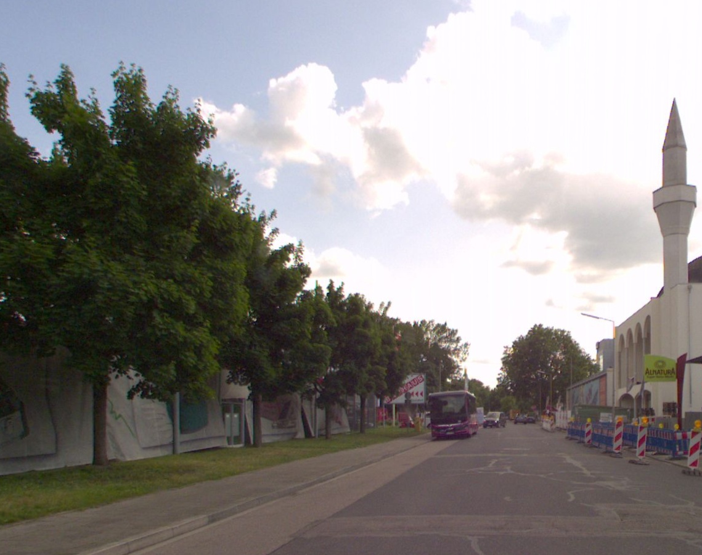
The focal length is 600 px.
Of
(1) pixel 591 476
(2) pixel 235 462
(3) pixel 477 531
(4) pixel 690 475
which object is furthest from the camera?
(2) pixel 235 462

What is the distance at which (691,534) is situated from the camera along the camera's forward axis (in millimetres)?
6531

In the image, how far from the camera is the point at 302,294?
1037 inches

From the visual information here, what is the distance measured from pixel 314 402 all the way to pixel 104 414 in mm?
22358

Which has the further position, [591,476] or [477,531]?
[591,476]

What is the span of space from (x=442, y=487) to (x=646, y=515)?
484cm

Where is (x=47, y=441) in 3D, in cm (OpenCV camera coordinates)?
(-760, 428, 1682)

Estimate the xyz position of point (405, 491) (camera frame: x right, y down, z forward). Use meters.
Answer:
(1.09, 4.22, 11.67)

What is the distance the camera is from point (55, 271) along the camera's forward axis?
14320 mm

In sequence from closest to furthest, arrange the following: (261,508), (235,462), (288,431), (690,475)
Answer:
(261,508), (690,475), (235,462), (288,431)

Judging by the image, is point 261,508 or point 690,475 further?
point 690,475

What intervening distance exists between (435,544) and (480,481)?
6.65m

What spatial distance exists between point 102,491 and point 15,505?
171cm

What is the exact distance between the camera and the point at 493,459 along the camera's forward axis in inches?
721

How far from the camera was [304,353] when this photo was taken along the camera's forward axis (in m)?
24.3

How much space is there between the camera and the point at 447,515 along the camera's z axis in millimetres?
8528

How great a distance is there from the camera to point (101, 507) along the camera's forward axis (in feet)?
34.7

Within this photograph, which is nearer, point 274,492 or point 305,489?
point 274,492

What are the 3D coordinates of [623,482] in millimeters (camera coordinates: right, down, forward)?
(6082, 4402, 11989)

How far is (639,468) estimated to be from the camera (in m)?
15.2

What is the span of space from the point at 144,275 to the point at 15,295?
226 centimetres

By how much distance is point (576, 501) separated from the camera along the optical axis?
9.28m

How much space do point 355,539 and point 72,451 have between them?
13.0m
